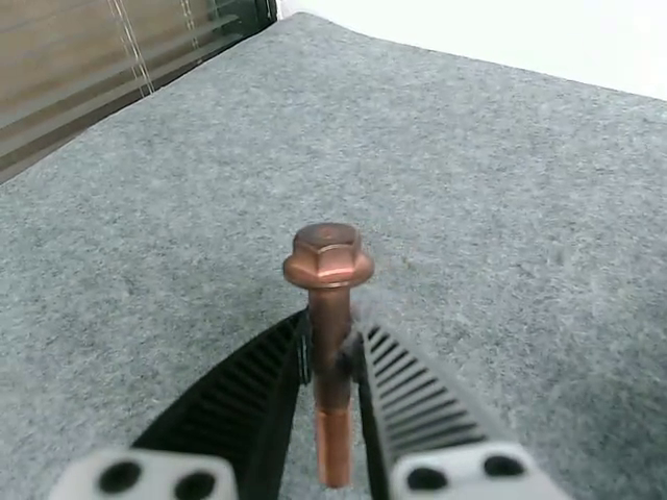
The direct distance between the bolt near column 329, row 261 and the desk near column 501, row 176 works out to 278 mm.
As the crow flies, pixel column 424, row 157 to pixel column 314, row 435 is 229 mm.
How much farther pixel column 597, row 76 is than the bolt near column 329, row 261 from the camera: 317 mm.
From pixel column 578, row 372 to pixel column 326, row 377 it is 178 mm.
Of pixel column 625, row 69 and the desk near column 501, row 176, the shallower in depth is the desk near column 501, row 176.
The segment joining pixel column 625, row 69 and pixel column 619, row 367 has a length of 290 mm.
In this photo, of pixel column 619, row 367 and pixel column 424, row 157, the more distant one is pixel column 424, row 157.
